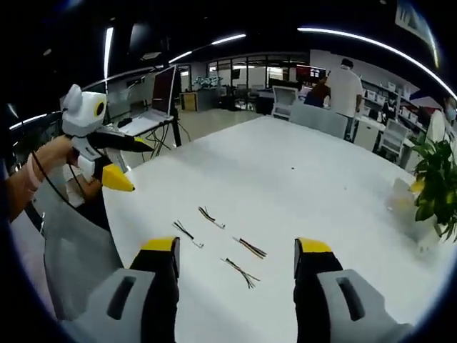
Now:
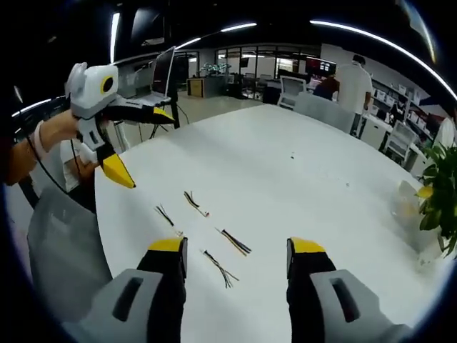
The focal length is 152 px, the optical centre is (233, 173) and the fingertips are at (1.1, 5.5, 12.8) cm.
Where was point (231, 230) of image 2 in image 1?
[246, 238]
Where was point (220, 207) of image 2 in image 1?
[234, 218]
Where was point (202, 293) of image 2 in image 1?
[226, 295]
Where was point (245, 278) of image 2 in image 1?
[264, 279]
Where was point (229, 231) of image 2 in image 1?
[245, 239]
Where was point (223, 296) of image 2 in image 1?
[246, 296]
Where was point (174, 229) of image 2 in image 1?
[194, 242]
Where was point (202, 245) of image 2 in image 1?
[223, 253]
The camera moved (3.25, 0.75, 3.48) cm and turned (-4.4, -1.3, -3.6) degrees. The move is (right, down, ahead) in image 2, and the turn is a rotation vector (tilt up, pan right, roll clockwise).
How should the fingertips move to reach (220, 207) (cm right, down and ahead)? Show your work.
Match in image 1: (234, 218)
Lens distortion: small
Corrected for the turn = (234, 218) rotated by (4.4, 1.3, 3.6) degrees = (235, 206)
Disparity in x = 235 - 220 = 15 px
Pixels from centre = 235 - 233 = 2 px
Depth = (focal length · move right - pixels from centre · move ahead) / disparity = (152 · 3.25 - 2 · 3.48) / 15 = (494 - 6.96) / 15 = 487.04 / 15 = 32.5 cm
Right of the camera ≈ -3.0 cm
Down from the camera ≈ 7.5 cm
Offset = (right, down, depth) - fingertips = (-3.0, 7.5, 32.5) - (1.1, 5.5, 12.8) = (-4.1, 2.0, 19.7) cm
Would closing now pinch that exact spot? no
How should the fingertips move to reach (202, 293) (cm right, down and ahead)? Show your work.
Match in image 1: (226, 295)
Lens distortion: too large to triangulate
Depth ≈ 18.3 cm
Right of the camera ≈ -5.0 cm
Down from the camera ≈ 19.3 cm
Offset = (right, down, depth) - fingertips = (-5.0, 19.3, 18.3) - (1.1, 5.5, 12.8) = (-6.1, 13.8, 5.5) cm
Would closing now pinch that exact spot? no
